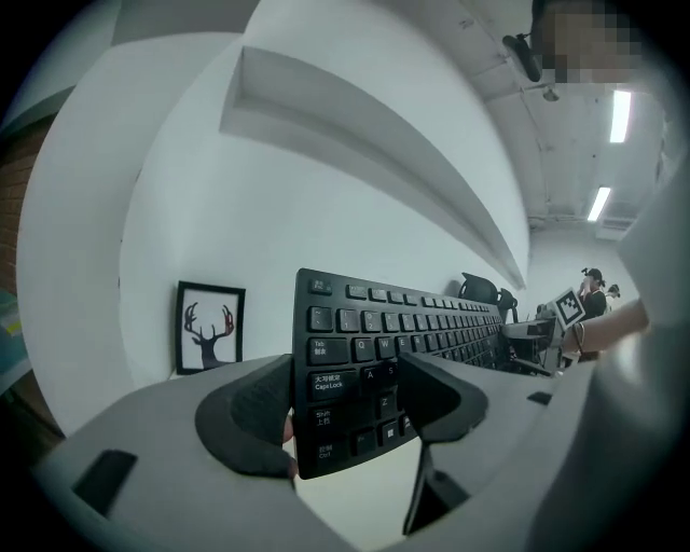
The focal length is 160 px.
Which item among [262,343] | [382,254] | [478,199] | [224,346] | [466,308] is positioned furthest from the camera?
[478,199]

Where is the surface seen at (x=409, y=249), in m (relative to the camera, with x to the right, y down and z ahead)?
(0.245, -0.096, 0.603)

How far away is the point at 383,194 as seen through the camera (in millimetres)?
520

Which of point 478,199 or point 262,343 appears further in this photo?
point 478,199

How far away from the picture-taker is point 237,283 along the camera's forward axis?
1.103 feet

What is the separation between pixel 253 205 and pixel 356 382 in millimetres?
407

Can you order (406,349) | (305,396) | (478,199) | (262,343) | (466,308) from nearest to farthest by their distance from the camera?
(305,396) < (406,349) < (466,308) < (262,343) < (478,199)

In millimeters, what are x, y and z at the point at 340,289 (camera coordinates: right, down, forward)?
(-4, 11, 118)

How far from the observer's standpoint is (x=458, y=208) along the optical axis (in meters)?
0.746

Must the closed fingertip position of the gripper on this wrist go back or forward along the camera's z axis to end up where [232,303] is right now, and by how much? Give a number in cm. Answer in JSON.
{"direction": "forward", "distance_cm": 21.2}

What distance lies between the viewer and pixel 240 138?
0.295 meters

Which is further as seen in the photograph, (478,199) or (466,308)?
(478,199)

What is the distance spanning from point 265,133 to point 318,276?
466 millimetres

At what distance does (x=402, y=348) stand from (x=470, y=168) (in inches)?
31.76

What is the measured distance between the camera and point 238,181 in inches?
12.38

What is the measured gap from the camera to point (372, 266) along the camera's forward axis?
521mm

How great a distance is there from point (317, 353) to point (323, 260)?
1.165ft

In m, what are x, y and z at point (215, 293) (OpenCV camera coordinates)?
(-0.288, 0.043, 0.301)

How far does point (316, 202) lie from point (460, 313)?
0.407 meters

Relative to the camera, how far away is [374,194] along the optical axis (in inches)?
19.83

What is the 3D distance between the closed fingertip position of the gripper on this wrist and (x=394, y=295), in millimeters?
50

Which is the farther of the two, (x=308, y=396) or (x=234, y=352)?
(x=234, y=352)

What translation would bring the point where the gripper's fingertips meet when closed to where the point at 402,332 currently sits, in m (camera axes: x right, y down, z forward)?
(0.036, -0.008, 0.010)

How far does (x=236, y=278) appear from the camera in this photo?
13.18 inches

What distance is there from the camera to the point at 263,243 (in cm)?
36.0

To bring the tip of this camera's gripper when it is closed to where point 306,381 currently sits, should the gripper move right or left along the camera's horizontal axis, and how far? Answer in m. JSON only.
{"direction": "left", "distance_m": 0.033}

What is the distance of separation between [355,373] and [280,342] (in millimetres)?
360
